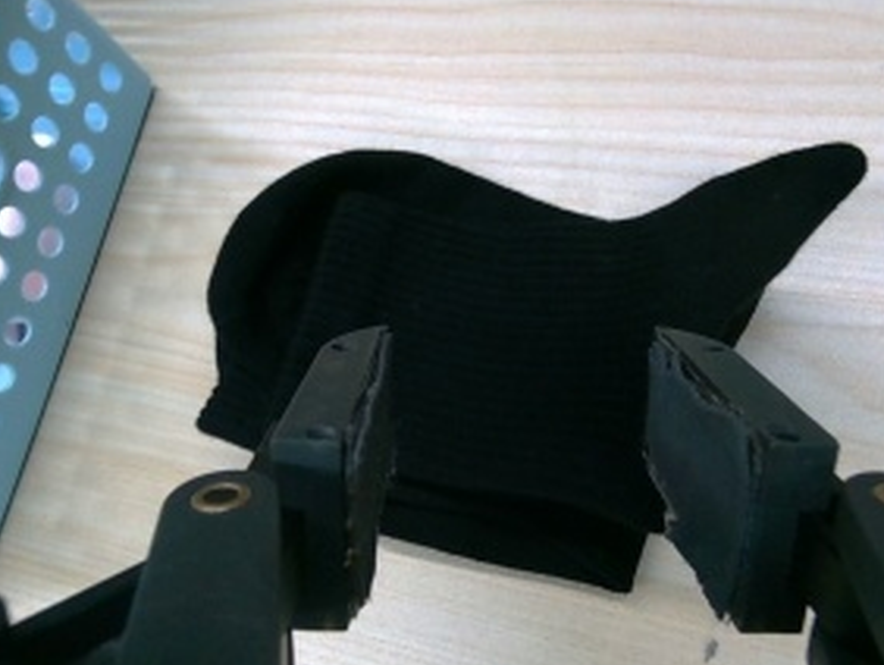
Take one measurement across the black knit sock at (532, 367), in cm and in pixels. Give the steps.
Actual span ≈ 10.2 cm
Edge pixels: (530, 203), (535, 570)
Span in the image = √((535 − 530)² + (570 − 203)²) = 367 px
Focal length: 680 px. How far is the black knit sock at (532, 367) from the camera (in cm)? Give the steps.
Distance from the camera = focal length × actual span / span in the image = 680 × 10.2 / 367 = 18.9 cm
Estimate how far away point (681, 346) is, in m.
0.098
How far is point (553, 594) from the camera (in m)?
0.177
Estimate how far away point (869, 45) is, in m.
0.196
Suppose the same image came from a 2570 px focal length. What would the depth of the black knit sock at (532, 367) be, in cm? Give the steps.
Distance from the camera = focal length × actual span / span in the image = 2570 × 10.2 / 367 = 71.4 cm
